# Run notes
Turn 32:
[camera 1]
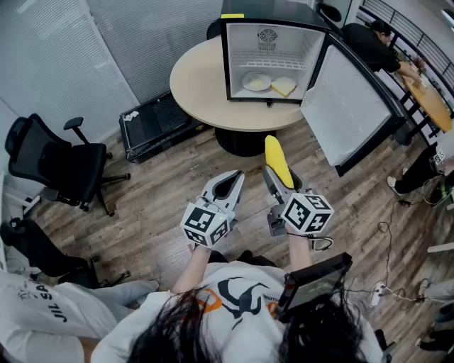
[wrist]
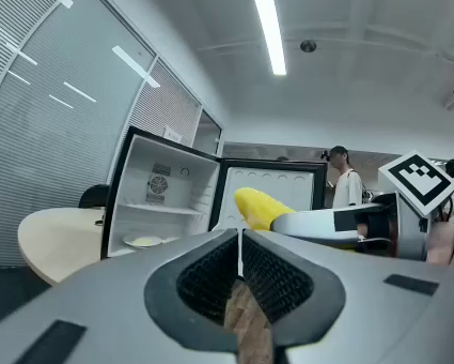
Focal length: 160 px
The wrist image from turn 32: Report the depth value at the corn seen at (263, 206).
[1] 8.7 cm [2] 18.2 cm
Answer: [2]
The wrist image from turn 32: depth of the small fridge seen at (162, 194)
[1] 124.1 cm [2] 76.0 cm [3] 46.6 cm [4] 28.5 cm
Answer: [2]
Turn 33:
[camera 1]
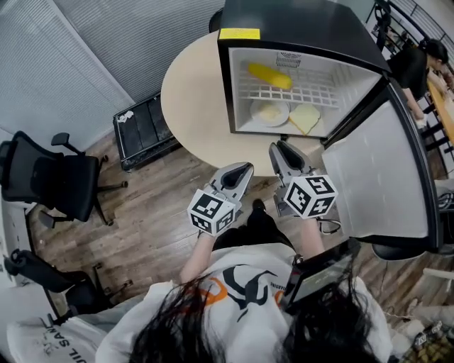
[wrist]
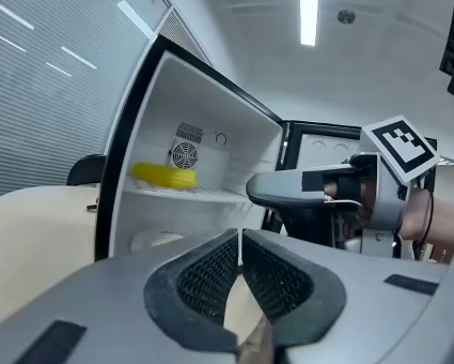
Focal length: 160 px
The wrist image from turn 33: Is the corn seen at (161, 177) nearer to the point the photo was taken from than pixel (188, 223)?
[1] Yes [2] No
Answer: [1]
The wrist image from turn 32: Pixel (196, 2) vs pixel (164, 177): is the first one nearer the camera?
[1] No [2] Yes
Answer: [1]
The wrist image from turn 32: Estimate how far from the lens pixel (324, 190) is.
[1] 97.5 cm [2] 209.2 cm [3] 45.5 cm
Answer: [3]
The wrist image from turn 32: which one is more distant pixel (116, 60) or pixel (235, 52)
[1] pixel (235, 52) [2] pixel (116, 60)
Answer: [1]
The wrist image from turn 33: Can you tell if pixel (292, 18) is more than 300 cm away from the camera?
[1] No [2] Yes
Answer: [1]
